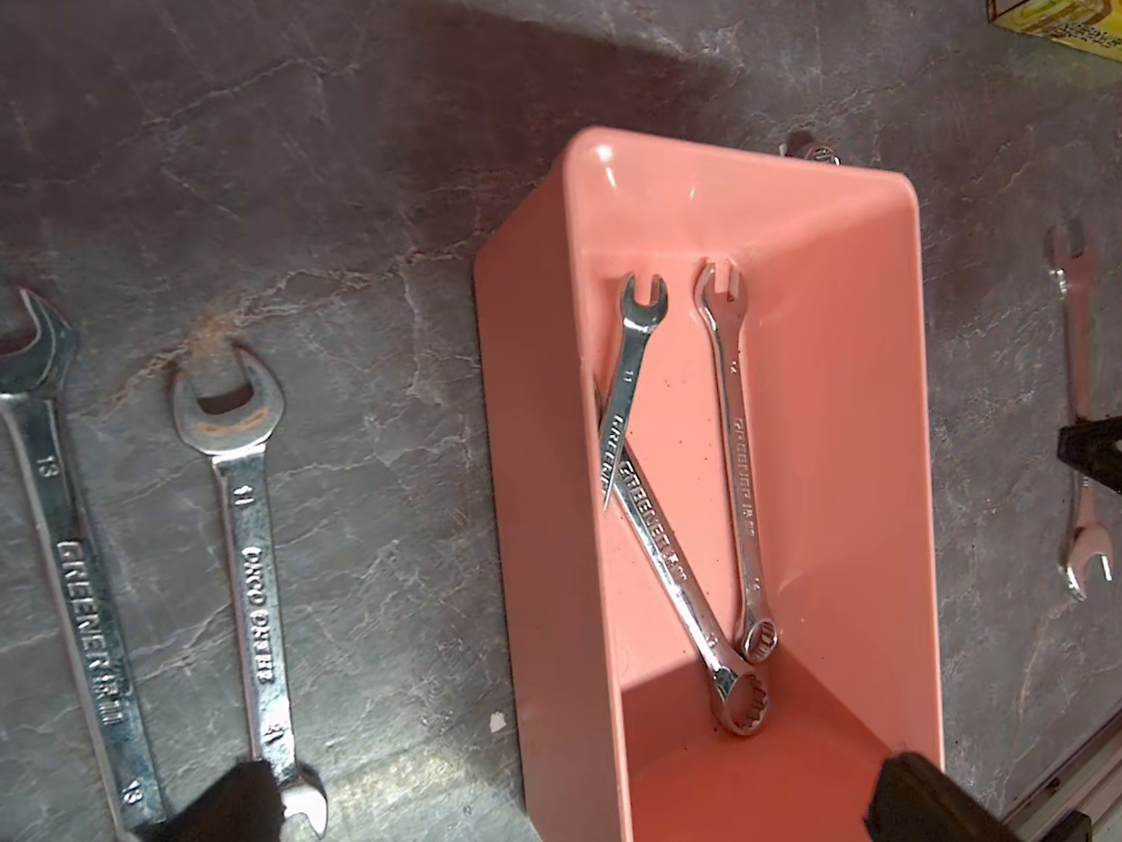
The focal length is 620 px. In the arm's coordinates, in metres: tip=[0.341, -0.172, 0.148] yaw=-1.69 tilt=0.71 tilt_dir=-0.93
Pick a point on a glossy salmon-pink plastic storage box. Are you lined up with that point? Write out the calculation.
Glossy salmon-pink plastic storage box: pixel (704, 834)
Going straight down, the gripper lands at: (363, 594)
Gap right in the picture ≈ 0.122 m
Gap up in the picture ≈ -0.098 m
Picture right, in the arm's axes = (cos(yaw), sin(yaw)) = (cos(-1.69), sin(-1.69)) = (-0.119, -0.993)
Picture up, in the arm's axes = (-sin(yaw), cos(yaw)) = (0.993, -0.119)
Move = gap right × picture right + gap up × picture up = 0.122 × (-0.119, -0.993) + (-0.098) × (0.993, -0.119) = (-0.112, -0.109) m
Goal = tip + move = (0.341, -0.172) + (-0.112, -0.109) = (0.229, -0.281) m
Length of the move = √((-0.112)² + (-0.109)²) = 0.156 m
Lined up (within 0.02 m)? 0.156 ≥ 0.02, so no
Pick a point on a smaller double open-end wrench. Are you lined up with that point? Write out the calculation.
Smaller double open-end wrench: pixel (21, 379)
Going straight down, the gripper lands at: (363, 594)
Gap right in the picture ≈ -0.087 m
Gap up in the picture ≈ 0.065 m
Picture right, in the arm's axes = (cos(yaw), sin(yaw)) = (cos(-1.69), sin(-1.69)) = (-0.119, -0.993)
Picture up, in the arm's axes = (-sin(yaw), cos(yaw)) = (0.993, -0.119)
Move = gap right × picture right + gap up × picture up = -0.087 × (-0.119, -0.993) + 0.065 × (0.993, -0.119) = (0.075, 0.079) m
Goal = tip + move = (0.341, -0.172) + (0.075, 0.079) = (0.416, -0.093) m
Length of the move = √(0.075² + 0.079²) = 0.109 m
Lined up (within 0.02 m)? 0.109 ≥ 0.02, so no
